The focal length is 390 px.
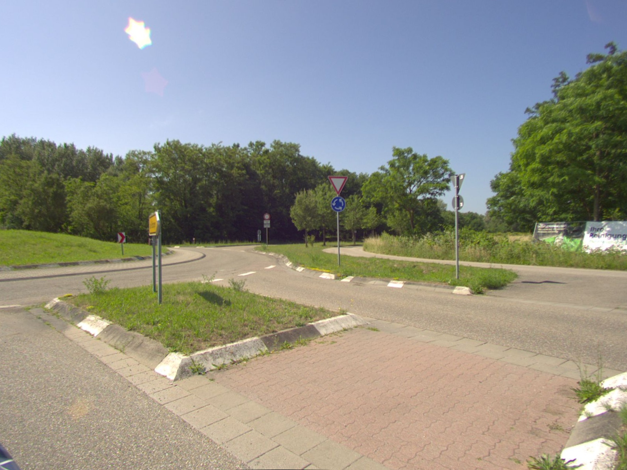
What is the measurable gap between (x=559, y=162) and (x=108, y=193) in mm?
50393

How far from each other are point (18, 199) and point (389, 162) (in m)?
49.3

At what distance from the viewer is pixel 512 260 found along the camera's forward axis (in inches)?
684

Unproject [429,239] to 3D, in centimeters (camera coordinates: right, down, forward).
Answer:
(654, 27, 2282)

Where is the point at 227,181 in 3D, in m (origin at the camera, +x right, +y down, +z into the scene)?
(-12.83, -7.67, 57.11)

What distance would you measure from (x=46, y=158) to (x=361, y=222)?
197 feet

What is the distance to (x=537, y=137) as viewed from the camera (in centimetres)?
1860

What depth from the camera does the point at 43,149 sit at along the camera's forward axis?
71.4 m

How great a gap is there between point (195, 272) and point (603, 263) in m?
15.4

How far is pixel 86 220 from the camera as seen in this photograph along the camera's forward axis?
41.3 meters

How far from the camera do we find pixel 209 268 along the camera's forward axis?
18.1 metres

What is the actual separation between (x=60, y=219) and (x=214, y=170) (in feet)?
64.7

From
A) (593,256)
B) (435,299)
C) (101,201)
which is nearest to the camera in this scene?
(435,299)

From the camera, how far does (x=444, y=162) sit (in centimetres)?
2350

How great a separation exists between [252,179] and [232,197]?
4475mm

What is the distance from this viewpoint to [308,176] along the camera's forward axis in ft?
250

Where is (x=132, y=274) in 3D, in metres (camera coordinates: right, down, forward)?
(-7.17, 1.51, 15.00)

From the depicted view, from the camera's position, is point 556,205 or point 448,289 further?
point 556,205

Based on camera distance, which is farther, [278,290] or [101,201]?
[101,201]

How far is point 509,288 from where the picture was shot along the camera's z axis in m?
10.1

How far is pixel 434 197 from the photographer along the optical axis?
976 inches

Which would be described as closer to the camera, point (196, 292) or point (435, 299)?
point (196, 292)

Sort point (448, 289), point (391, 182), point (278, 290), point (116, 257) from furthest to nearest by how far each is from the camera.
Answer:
point (391, 182) > point (116, 257) > point (278, 290) > point (448, 289)
